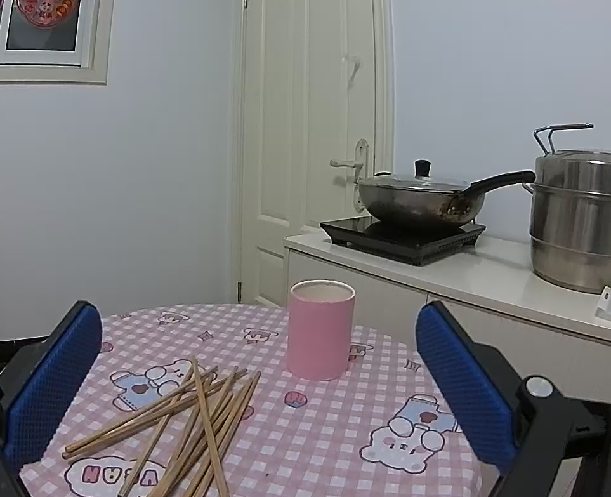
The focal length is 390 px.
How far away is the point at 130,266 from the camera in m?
1.730

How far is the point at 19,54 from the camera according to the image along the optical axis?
1223 mm

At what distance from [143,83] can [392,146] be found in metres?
1.158

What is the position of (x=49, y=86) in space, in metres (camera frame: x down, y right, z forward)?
(-0.658, -1.072, 1.299)

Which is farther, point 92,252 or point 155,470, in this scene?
point 92,252

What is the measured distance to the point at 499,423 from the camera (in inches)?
2.92

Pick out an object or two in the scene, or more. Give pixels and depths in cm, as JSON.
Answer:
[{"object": "steel steamer pot", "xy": [592, 219], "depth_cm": 53.0}, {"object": "white counter", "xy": [512, 279], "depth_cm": 65.4}, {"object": "chopsticks", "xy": [183, 438], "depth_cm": 33.5}, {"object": "hob", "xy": [409, 244], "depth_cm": 74.2}]

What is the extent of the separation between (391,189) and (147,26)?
145.5cm

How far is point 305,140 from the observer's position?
5.040ft

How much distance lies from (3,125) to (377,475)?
1.723 metres

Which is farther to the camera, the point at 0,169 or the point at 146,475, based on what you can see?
the point at 0,169

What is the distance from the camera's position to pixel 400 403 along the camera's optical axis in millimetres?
419

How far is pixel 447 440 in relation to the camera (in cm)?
34.8

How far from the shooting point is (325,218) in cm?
151.2

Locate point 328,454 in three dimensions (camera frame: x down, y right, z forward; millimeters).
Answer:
(196, 27, 337)

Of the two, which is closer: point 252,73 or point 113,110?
point 113,110

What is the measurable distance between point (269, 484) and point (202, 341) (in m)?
0.289

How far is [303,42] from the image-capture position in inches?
57.33
